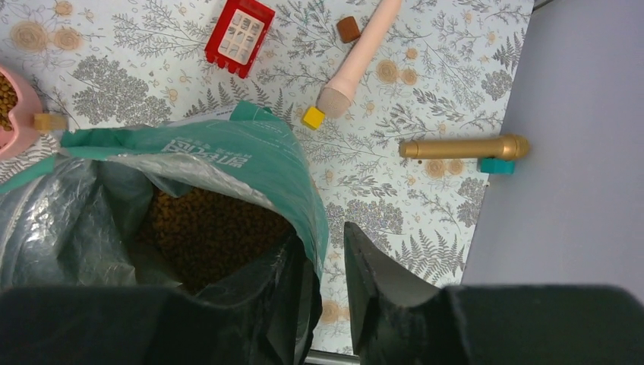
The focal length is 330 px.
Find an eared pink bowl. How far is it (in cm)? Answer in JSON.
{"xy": [19, 138], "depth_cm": 37.6}
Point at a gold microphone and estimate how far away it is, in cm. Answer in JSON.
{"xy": [508, 147], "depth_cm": 56.0}
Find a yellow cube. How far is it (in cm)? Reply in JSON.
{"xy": [314, 115], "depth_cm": 48.8}
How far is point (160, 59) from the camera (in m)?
0.46
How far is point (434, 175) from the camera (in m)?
0.57
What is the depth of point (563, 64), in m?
0.55
